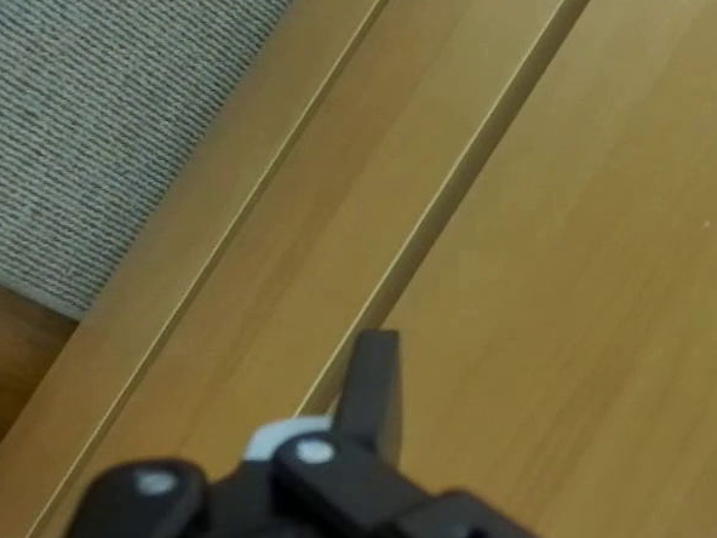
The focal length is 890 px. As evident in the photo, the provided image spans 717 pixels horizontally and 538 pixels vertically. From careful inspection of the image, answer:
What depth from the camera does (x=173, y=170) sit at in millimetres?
818

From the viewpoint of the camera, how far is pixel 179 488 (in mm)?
108

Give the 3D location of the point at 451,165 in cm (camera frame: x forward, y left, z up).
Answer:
(38.3, -4.1, 4.5)

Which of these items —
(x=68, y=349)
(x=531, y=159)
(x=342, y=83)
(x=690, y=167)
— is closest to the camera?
(x=690, y=167)

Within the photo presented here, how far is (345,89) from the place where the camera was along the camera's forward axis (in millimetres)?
540

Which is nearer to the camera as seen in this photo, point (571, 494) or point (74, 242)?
point (571, 494)

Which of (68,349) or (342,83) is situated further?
(68,349)

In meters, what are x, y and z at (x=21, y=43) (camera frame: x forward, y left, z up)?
(0.756, 0.270, 0.183)

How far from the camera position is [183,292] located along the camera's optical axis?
0.593 metres

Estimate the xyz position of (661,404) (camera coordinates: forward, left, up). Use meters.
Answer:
(0.222, -0.078, -0.035)

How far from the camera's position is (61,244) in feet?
2.630

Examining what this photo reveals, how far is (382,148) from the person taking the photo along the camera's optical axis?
0.452 metres

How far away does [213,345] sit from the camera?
1.643ft

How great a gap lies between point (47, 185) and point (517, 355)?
604mm

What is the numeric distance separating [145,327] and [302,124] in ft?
0.566

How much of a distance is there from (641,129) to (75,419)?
47.3cm

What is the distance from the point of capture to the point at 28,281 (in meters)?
0.801

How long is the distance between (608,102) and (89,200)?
58.6 centimetres

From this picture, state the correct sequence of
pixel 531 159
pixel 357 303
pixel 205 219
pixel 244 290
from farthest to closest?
1. pixel 205 219
2. pixel 244 290
3. pixel 357 303
4. pixel 531 159

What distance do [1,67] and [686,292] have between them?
0.664m

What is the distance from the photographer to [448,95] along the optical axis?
42.0 cm

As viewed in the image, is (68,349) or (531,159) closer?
(531,159)

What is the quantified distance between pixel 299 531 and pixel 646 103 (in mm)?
223
